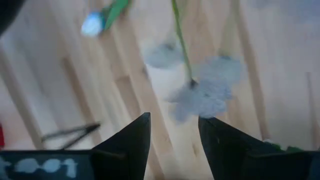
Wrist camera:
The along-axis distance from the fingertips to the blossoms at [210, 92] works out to 20 cm.
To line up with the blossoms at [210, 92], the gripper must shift right.
